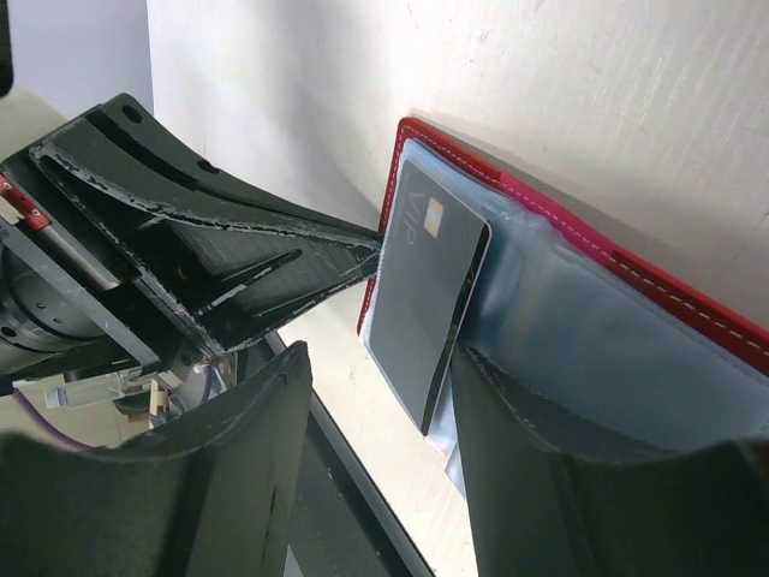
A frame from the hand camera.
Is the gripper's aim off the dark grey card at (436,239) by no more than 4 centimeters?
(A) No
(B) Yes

B

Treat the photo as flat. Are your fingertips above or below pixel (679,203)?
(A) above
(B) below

B

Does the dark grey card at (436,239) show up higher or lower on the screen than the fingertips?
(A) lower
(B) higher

B

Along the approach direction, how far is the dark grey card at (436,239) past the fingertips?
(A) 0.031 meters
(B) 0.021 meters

A

